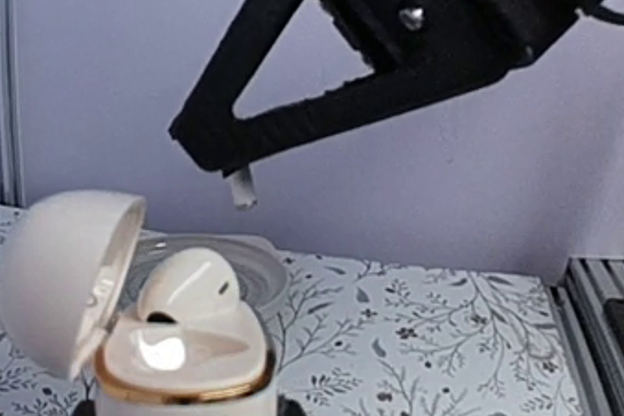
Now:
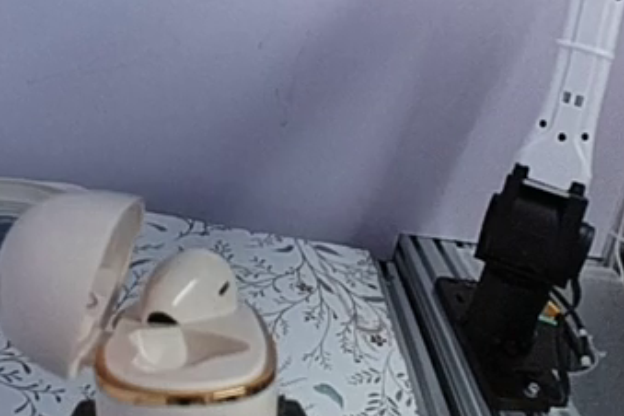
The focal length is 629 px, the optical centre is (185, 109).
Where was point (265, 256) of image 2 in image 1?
[441, 291]
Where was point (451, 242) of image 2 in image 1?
[619, 261]
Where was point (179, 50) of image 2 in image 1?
hidden
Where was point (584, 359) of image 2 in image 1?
out of view
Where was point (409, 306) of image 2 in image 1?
[580, 330]
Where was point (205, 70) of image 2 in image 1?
hidden
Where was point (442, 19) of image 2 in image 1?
[592, 40]
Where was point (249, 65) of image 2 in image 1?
hidden
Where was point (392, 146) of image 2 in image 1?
[556, 171]
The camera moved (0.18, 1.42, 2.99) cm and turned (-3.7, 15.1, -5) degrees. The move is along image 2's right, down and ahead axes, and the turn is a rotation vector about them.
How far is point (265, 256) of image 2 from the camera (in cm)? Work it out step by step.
Same point in image 1: (441, 291)
Lens distortion: too large to triangulate
Depth ≈ 58.8 cm
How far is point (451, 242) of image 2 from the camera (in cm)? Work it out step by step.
Same point in image 1: (619, 261)
Lens distortion: too large to triangulate
Depth ≈ 67.1 cm
